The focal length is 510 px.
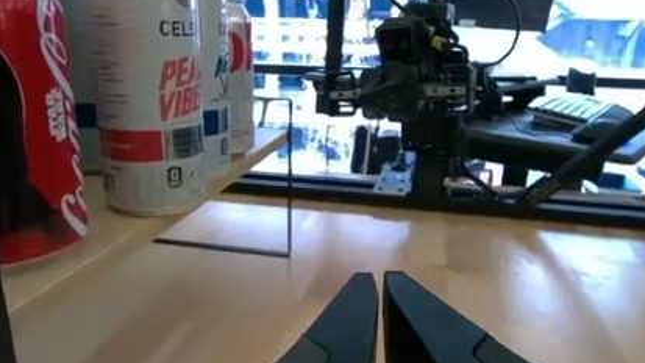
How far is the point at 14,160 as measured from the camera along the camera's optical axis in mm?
199

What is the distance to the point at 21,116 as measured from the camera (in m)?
0.197

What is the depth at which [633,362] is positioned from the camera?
16.03 inches

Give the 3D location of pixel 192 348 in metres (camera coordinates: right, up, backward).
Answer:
(-0.107, -0.137, -0.411)

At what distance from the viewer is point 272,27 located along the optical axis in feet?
11.409

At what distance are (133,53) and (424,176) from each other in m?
0.561

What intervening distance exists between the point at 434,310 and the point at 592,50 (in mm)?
3748

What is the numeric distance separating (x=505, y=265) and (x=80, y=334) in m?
0.448

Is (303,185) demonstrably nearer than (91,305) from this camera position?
No

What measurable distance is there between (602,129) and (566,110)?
0.490 feet

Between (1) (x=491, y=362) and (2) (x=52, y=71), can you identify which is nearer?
(1) (x=491, y=362)

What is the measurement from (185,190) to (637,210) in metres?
0.702

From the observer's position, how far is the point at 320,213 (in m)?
0.727

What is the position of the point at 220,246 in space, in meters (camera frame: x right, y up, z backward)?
(-0.121, -0.078, -0.603)

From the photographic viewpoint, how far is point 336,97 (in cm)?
63.1

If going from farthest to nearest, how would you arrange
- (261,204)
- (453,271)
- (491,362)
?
(261,204) → (453,271) → (491,362)

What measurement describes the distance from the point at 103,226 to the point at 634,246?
651 mm

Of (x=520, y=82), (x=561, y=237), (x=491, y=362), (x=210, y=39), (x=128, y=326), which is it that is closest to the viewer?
(x=491, y=362)

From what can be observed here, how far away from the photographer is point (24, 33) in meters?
0.193

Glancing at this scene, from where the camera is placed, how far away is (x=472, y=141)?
1.046 metres

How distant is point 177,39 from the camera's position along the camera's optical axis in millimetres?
261

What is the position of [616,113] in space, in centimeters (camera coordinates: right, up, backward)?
(66.6, 15.4, -114.1)

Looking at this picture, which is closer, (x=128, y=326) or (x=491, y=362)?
(x=491, y=362)
